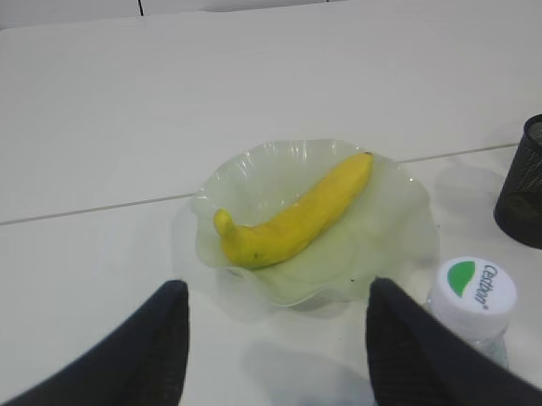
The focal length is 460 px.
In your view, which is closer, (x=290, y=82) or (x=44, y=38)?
(x=290, y=82)

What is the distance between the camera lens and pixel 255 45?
815 millimetres

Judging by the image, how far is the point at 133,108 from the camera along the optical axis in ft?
2.16

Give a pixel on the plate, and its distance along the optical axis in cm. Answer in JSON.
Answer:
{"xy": [394, 211], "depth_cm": 44.0}

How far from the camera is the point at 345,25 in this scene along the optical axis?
873 mm

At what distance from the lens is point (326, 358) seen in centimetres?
35.7

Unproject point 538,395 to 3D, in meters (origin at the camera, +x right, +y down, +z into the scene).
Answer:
(0.040, 0.029, 0.070)

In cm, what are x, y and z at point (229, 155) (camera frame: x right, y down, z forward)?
(-5.2, -6.0, 56.6)

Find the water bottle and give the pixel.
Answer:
(473,295)

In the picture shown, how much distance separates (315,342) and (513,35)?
0.72 m

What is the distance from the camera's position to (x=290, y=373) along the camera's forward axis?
349 millimetres

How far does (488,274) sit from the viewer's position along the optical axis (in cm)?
19.0

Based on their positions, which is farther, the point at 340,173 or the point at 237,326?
the point at 340,173

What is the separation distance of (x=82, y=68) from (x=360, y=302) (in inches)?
24.57

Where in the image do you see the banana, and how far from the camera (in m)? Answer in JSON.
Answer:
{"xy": [292, 217], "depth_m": 0.425}

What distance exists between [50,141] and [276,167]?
1.048 ft

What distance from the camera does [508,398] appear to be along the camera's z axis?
0.226 feet

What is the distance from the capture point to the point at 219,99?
67.3 cm

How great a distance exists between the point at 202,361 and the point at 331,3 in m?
0.84

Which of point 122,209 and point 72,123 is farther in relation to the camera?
point 72,123
